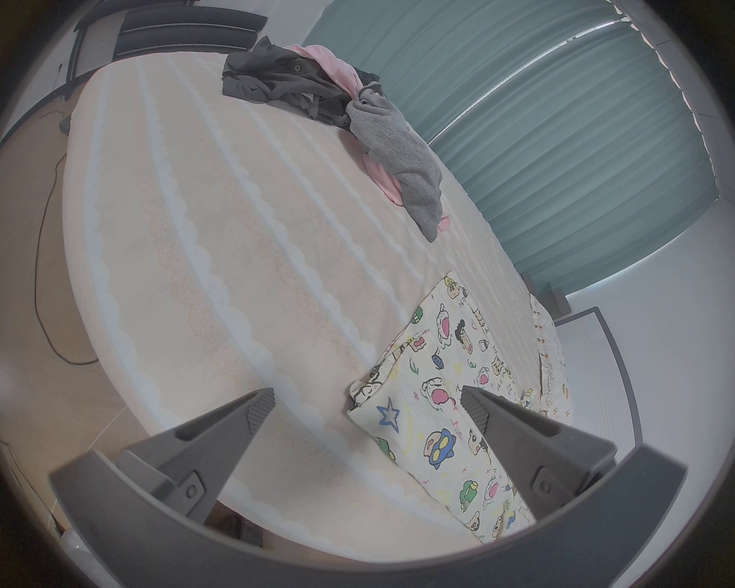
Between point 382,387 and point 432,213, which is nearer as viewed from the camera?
point 382,387

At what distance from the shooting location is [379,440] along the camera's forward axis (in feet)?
0.468

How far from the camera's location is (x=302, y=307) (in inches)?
6.39

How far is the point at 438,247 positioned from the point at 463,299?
0.117 meters

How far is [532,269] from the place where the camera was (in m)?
1.337

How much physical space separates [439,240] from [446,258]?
46 millimetres

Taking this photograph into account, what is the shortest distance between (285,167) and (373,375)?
0.262m

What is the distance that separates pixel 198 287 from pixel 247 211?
87 mm

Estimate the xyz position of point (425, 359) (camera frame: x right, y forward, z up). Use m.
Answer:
(0.066, 0.211, -0.072)

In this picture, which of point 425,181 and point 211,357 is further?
point 425,181

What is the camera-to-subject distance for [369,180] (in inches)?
13.16

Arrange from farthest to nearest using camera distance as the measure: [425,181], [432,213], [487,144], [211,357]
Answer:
[487,144] > [432,213] > [425,181] > [211,357]

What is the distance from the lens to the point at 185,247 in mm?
117

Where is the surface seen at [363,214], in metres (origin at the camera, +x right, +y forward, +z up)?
(-0.004, 0.274, 0.115)

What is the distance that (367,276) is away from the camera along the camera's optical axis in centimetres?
22.7

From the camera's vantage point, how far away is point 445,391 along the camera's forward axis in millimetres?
212

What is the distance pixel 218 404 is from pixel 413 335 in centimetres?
19.8

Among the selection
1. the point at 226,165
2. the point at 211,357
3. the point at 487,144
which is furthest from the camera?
the point at 487,144

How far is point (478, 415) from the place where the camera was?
76 millimetres

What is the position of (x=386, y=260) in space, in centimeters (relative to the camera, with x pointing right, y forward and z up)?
(2.8, 26.2, 4.6)

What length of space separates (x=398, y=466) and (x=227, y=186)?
0.316 meters

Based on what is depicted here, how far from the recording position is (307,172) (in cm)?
23.8

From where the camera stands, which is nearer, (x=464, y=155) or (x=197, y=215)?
(x=197, y=215)
